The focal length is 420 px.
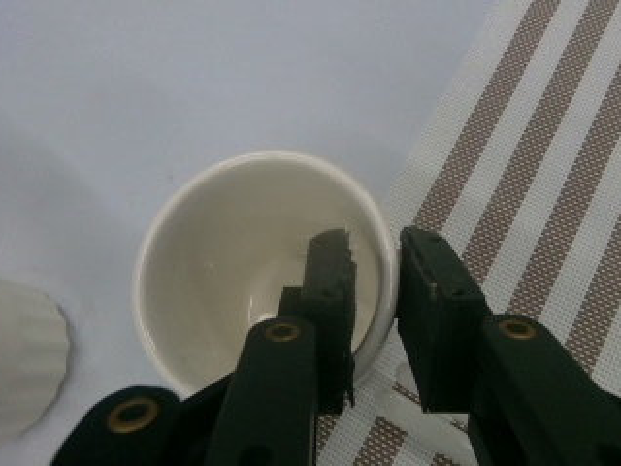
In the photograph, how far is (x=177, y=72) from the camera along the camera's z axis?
0.207 meters

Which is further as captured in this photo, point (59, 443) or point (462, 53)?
point (462, 53)

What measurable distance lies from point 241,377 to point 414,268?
0.041 m

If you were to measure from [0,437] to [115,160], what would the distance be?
115 mm

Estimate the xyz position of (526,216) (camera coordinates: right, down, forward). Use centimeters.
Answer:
(8.4, -0.6, 15.9)

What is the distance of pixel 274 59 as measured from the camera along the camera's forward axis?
201mm

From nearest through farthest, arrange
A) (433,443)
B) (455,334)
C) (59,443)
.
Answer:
(455,334)
(433,443)
(59,443)

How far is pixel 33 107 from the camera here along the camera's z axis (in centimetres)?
21.4

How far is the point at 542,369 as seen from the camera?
2.27 inches

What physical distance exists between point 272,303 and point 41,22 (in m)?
0.203

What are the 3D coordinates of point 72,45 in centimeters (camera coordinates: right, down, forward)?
(-12.2, -9.6, 22.3)

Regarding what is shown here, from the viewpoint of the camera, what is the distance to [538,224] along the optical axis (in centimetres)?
15.8

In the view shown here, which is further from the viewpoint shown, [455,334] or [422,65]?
[422,65]

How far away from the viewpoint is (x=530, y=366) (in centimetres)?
5.9

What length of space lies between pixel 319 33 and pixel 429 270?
0.160m

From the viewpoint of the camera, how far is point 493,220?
0.528ft

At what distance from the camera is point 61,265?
0.606ft
